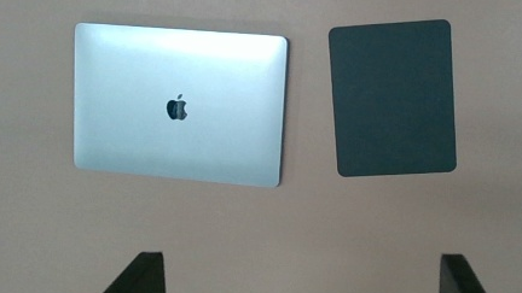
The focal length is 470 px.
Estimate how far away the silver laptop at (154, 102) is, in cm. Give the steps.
Actual size ≈ 30.5 cm
Opposite edges: (75, 97), (283, 112)
Size in the image = √((283 − 75)² + (112 − 97)²) = 209 px
Distance = focal length × actual size / size in the image = 470 × 30.5 / 209 = 68.6 cm
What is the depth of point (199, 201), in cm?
68.0
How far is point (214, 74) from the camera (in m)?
0.65
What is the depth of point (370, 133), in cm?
65.1
